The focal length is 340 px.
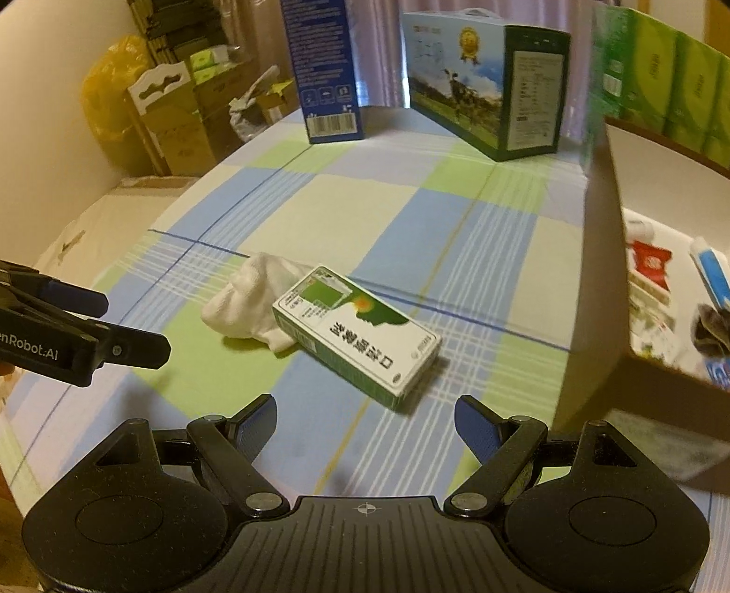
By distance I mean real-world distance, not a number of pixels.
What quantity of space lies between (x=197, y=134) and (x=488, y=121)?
0.994m

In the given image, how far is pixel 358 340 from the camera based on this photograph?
23.6cm

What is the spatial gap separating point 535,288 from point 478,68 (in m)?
0.313

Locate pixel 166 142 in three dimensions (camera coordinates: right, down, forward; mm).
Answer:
(-737, -585, 1068)

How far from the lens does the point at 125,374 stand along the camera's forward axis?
27.7cm

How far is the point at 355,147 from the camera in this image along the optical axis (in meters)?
0.512

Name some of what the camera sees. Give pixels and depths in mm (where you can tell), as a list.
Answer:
- balled white sock (247, 300): 259 mm
- tall blue carton (322, 63): 429 mm
- milk case (488, 81): 378 mm
- open brown cardboard box (596, 292)

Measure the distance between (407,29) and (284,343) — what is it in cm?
56.8

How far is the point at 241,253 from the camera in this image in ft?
1.227

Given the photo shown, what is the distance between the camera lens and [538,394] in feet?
0.746

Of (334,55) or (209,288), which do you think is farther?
(334,55)

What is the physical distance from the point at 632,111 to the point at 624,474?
447 mm

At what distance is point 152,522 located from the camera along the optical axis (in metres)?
0.042

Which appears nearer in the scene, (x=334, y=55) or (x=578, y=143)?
(x=334, y=55)

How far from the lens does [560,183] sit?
403 millimetres

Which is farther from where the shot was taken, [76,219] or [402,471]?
[76,219]

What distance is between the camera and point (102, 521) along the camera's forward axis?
0.039 meters

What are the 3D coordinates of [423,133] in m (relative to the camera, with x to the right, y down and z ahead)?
(0.095, -0.269, 0.527)
